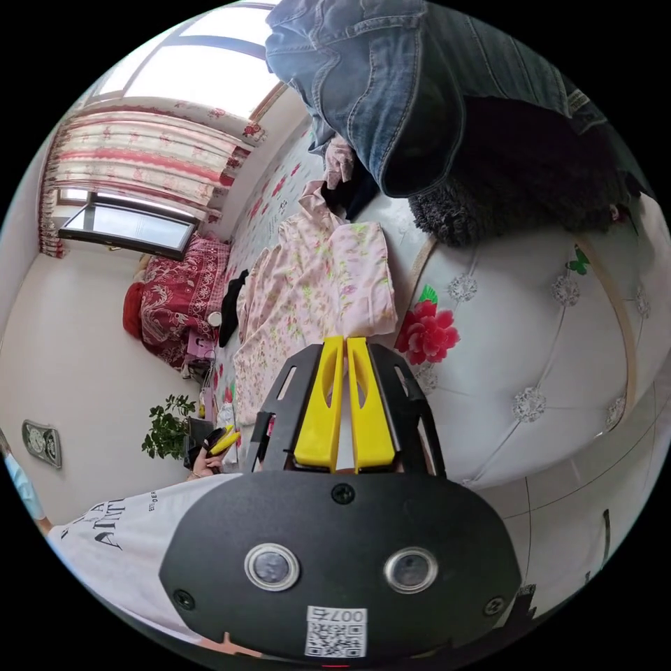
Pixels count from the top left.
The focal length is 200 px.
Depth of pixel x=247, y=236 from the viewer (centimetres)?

110.1 centimetres

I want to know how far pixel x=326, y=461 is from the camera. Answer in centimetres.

5.9 centimetres

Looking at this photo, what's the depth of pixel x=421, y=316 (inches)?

8.9 inches

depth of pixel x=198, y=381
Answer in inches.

49.5 inches

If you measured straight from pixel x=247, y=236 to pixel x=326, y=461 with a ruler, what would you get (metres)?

1.402 metres

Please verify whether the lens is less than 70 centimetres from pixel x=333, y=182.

yes

